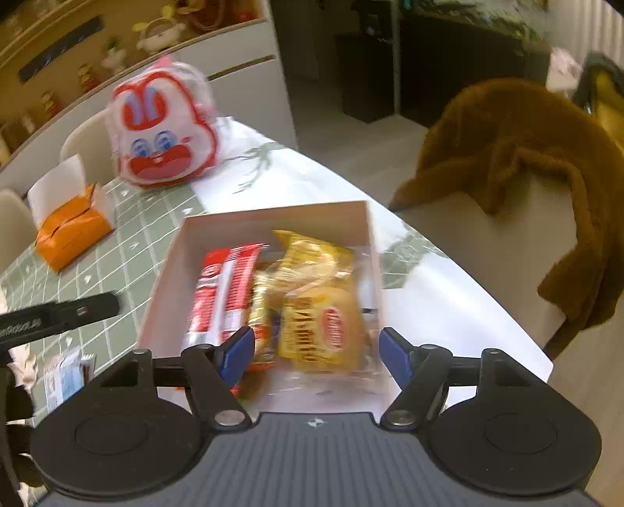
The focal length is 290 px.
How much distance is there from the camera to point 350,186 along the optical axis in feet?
1.229

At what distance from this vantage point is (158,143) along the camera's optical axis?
15.44 inches

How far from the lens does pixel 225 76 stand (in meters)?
1.059

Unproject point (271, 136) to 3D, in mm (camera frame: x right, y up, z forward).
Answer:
(-230, 651, 1392)

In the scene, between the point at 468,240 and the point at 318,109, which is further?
the point at 318,109

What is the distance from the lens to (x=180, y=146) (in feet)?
1.332

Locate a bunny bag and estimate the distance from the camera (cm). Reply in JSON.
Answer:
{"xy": [163, 129], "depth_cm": 38.0}

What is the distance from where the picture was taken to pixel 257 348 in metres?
0.211

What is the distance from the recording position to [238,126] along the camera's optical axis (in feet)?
1.748

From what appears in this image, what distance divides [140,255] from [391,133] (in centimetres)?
197.5

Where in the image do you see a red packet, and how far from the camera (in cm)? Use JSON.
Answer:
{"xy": [220, 296], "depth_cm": 23.9}

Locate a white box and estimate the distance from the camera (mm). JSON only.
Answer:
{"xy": [218, 230], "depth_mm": 291}

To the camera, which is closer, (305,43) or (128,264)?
(128,264)

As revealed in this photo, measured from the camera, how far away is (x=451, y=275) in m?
0.277

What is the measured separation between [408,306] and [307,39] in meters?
2.856

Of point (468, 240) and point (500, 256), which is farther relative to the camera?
point (468, 240)

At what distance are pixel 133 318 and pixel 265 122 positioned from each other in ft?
4.159

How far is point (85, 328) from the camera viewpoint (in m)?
0.299

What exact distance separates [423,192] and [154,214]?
0.531 metres

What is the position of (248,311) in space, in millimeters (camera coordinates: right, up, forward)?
(-54, -39, 229)

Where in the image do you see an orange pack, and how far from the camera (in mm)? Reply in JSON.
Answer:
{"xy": [72, 230], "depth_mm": 362}

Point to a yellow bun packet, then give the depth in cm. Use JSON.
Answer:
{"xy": [323, 332], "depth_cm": 19.5}
